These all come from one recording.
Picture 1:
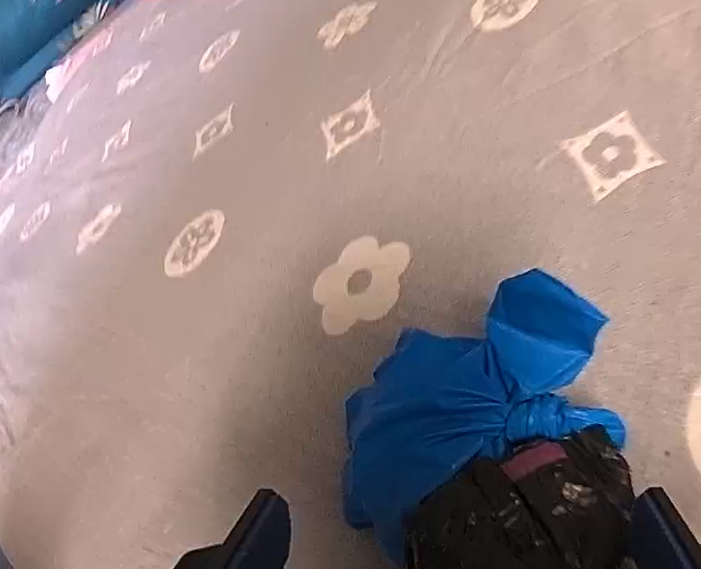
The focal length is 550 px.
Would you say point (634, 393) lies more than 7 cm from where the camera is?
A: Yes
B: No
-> A
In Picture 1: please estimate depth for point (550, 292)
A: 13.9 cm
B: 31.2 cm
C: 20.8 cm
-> A
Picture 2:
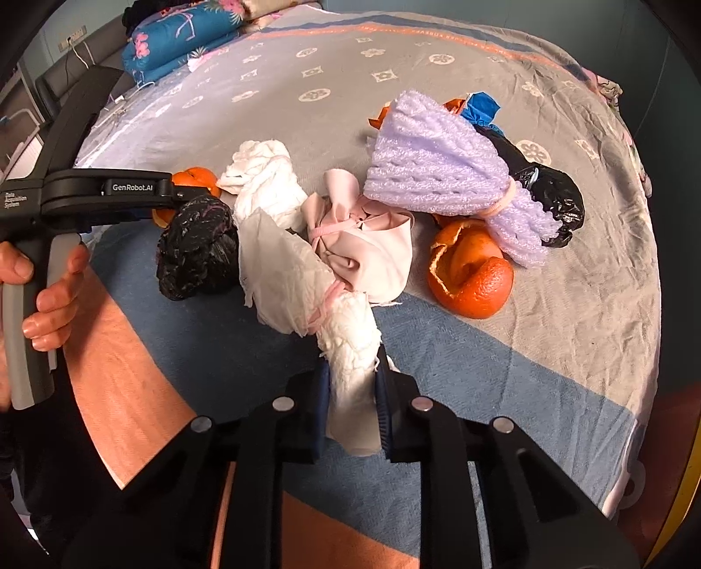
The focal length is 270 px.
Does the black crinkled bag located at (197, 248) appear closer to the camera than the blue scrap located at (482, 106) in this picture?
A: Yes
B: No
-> A
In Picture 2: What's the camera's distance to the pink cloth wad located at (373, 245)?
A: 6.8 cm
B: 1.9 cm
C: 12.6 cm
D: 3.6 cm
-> C
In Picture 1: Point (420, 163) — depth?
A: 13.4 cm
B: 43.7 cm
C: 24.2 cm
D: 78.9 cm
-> C
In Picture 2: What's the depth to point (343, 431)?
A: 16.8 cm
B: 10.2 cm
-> B
